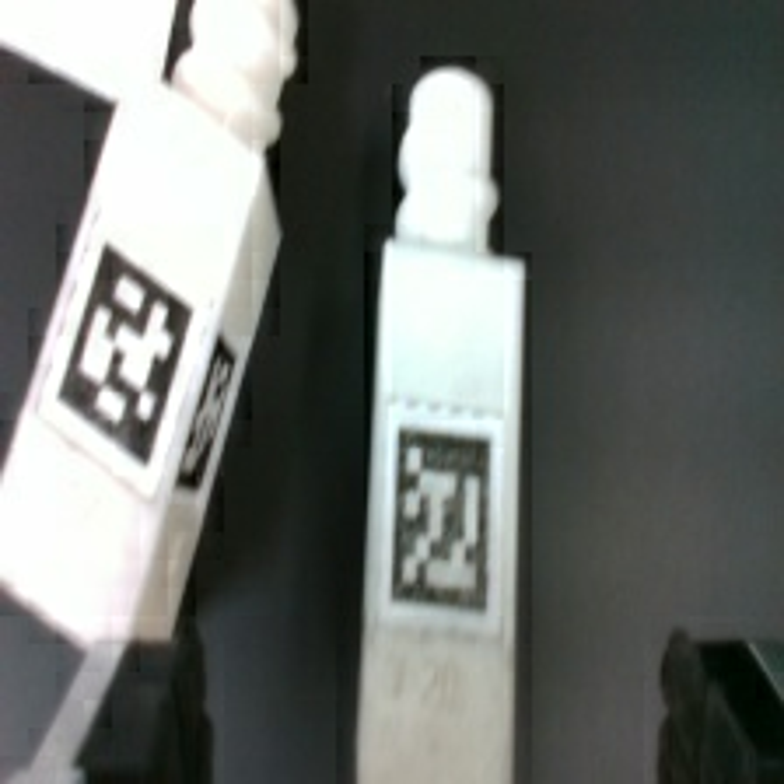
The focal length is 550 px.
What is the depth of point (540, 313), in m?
0.147
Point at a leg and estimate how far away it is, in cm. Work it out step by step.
Position in the image: (449, 421)
Edges: (374, 426), (518, 429)
Size in pixels = √((518 − 374)² + (429 − 426)²) = 144 px
Real size ≈ 3.0 cm
Depth = focal length × real size / size in pixels = 550 × 3.0 / 144 = 11.5 cm
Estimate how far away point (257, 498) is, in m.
0.137
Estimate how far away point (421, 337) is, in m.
0.114
